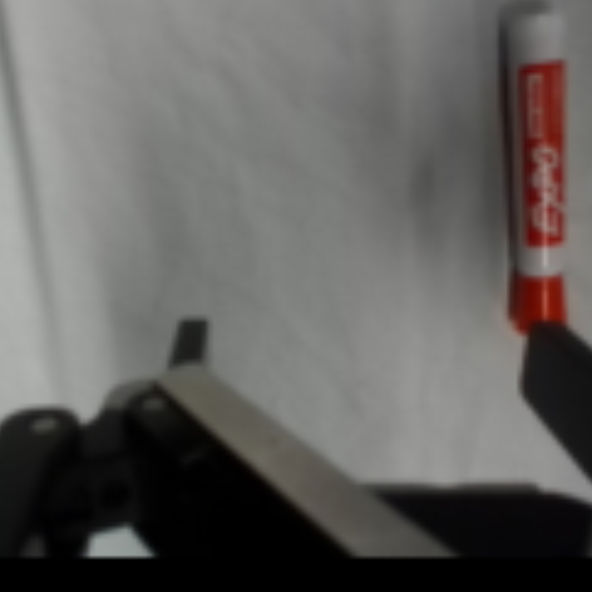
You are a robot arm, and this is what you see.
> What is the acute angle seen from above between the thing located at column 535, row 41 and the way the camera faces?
8 deg
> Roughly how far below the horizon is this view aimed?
72 deg
